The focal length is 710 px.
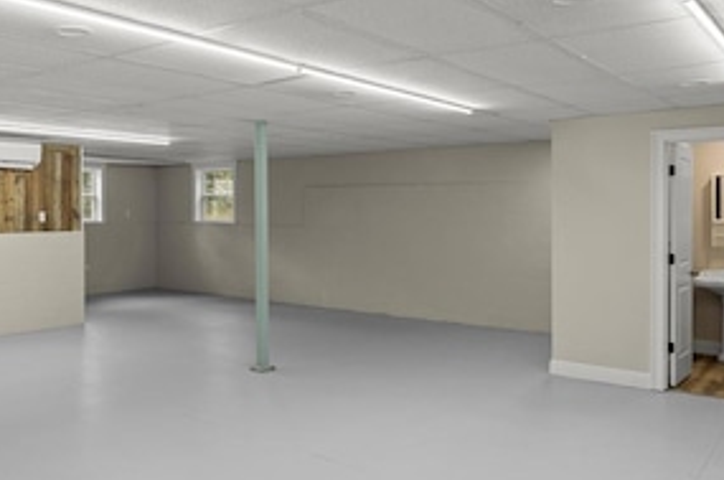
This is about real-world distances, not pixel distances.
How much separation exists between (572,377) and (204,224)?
7.02m

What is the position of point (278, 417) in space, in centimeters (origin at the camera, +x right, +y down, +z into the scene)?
(-62, 124, 504)

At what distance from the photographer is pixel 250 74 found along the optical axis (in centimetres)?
427

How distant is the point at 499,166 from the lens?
9.43 metres

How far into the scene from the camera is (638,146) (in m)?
6.61

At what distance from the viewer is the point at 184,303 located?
35.3 feet

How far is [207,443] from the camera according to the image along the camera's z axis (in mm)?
4387

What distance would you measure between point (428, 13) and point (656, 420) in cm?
370

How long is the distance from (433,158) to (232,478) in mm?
6651

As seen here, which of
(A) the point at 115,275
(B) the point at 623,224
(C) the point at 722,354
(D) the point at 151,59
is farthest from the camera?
(A) the point at 115,275

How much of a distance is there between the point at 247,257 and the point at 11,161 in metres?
4.89

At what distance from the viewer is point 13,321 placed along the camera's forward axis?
7745mm

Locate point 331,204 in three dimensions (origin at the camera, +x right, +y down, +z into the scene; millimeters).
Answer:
(-524, -537, 10715)

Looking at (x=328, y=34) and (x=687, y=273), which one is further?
(x=687, y=273)

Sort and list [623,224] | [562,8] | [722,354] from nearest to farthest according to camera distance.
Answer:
1. [562,8]
2. [623,224]
3. [722,354]

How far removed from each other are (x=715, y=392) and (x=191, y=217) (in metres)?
8.15

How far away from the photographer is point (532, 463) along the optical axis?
14.6ft

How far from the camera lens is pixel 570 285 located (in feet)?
22.8

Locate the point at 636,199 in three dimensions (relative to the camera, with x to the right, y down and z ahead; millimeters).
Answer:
(2191, -356, 6619)

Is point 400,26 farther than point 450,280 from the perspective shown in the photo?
No

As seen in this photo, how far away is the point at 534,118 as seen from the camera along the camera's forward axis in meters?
6.85

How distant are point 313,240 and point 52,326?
420cm
